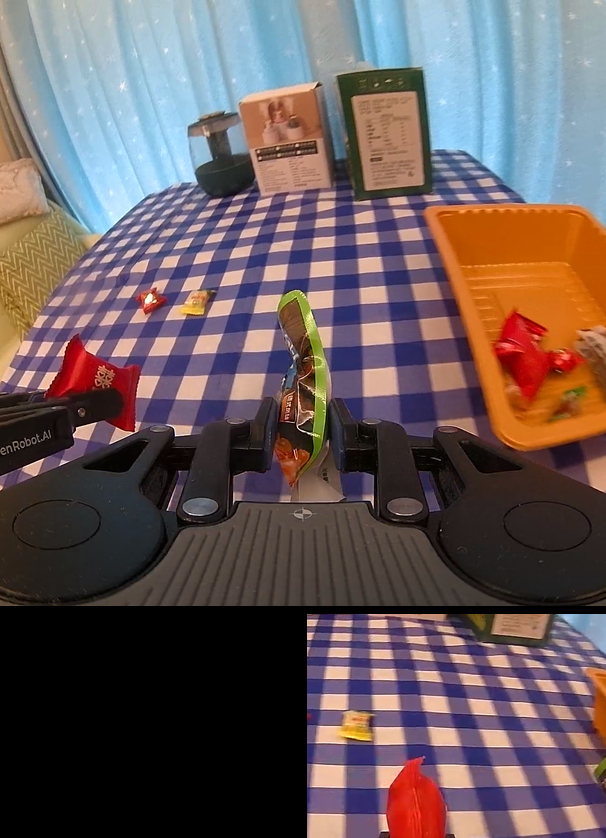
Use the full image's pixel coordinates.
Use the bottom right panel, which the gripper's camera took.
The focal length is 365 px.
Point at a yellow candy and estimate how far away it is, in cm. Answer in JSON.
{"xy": [357, 726], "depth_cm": 34.7}
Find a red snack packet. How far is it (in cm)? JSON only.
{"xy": [415, 817], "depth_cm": 13.1}
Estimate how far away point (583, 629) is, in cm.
88.2
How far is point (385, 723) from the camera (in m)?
0.37
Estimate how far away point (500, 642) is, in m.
0.56
